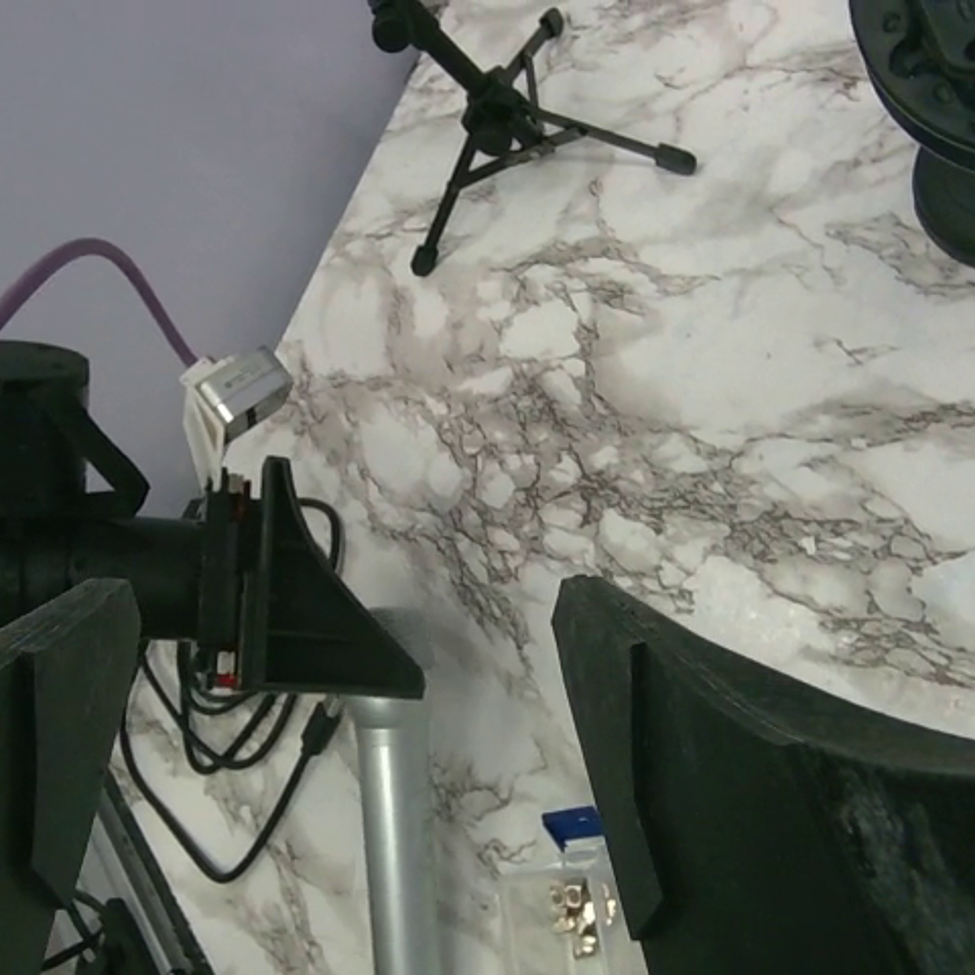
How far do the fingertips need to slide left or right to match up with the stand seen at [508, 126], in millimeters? 88 mm to the right
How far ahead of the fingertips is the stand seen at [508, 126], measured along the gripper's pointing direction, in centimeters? 39.1 cm
